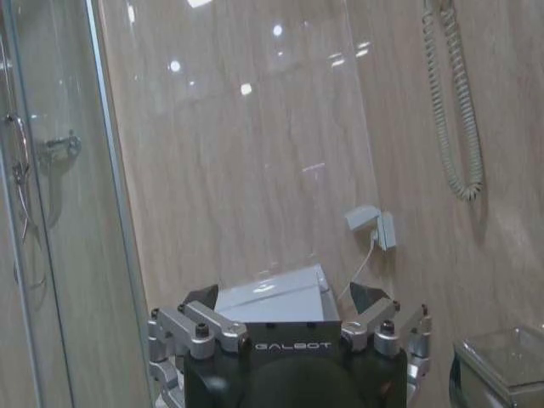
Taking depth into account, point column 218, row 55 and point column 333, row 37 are 47 cm apart.
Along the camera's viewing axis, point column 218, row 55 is 115 cm out.
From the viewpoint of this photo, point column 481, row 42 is 39 cm away.
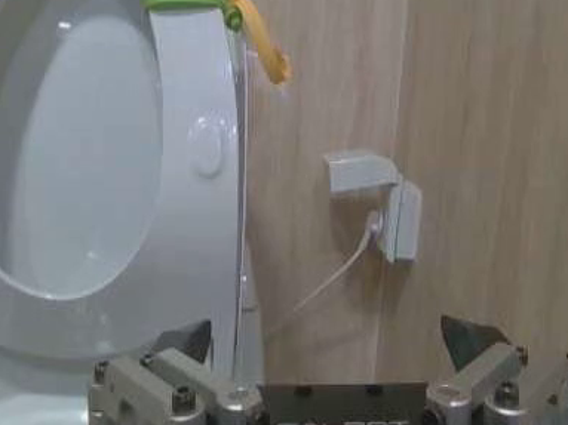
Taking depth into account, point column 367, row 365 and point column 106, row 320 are 46 cm apart.
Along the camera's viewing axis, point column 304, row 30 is 79 cm out.
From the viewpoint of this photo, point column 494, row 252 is 52 cm away.
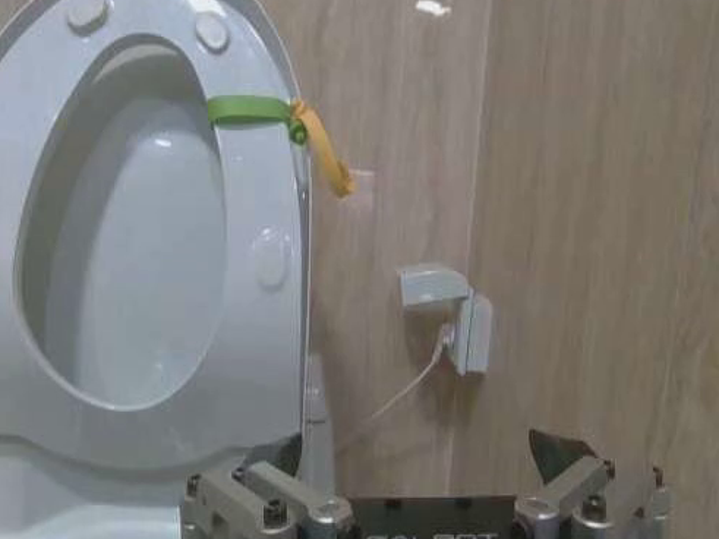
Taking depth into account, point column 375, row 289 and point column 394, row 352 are 8 cm apart.
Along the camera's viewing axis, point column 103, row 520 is 50 cm out.
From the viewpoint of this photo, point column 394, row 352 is 79 cm away.
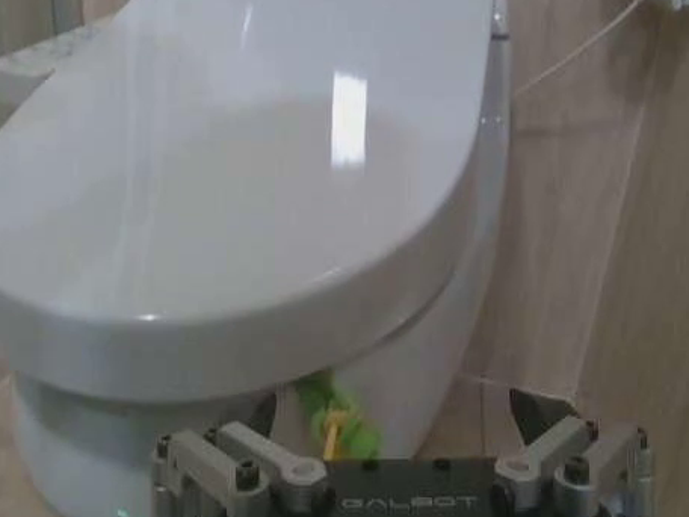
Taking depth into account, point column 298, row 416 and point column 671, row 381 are 48 cm apart.
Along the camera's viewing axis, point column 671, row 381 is 53 cm out.
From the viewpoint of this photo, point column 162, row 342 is 23 cm away.
